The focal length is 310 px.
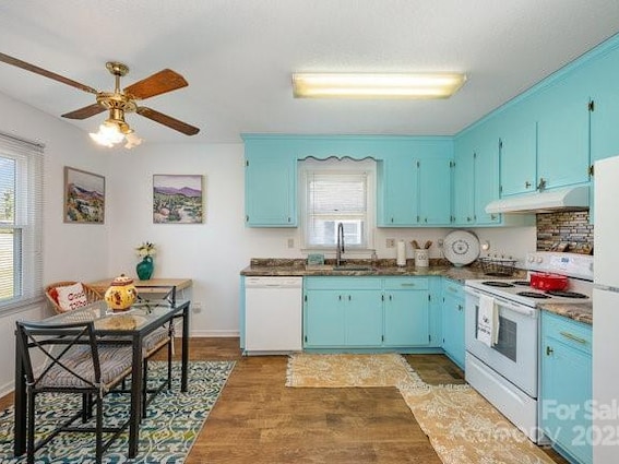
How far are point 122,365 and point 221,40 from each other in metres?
2.07

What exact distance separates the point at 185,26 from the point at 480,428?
10.3 feet

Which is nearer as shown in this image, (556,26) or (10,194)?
(556,26)

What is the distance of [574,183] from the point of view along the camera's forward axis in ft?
6.82

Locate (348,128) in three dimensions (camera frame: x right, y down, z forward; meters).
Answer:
(0.42, -1.12, 3.35)

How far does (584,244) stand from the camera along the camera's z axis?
229cm

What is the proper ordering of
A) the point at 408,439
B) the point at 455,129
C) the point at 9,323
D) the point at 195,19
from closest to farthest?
1. the point at 195,19
2. the point at 408,439
3. the point at 9,323
4. the point at 455,129

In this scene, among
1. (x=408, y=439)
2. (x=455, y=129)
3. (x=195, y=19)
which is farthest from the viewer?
(x=455, y=129)

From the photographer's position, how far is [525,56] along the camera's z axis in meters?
2.01

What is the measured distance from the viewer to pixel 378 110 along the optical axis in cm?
287

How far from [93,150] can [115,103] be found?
7.25 ft

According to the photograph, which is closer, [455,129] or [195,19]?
[195,19]

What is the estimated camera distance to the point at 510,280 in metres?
2.80

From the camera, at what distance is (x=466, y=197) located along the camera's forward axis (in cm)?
337

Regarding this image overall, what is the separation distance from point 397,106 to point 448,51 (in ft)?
2.72

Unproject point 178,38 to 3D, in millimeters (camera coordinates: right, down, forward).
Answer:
(-769, -1134, 1810)

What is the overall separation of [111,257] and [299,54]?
347 cm

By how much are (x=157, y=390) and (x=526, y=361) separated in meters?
2.66

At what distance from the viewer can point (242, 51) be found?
193 centimetres

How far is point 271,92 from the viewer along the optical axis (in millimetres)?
2494

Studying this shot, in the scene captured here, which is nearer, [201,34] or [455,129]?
[201,34]

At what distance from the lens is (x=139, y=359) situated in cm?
182

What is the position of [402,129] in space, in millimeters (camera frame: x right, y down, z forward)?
(1013, -1123, 3406)
